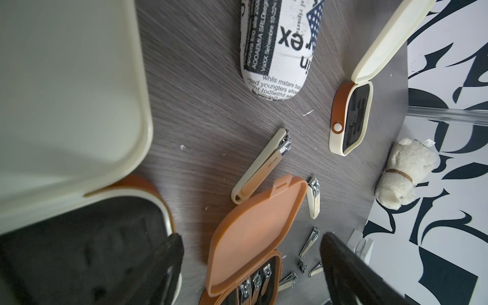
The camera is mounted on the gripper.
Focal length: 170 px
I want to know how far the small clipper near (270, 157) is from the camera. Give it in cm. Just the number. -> 16.9
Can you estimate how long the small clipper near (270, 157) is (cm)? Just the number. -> 8.7
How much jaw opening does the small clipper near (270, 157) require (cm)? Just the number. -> 1.9
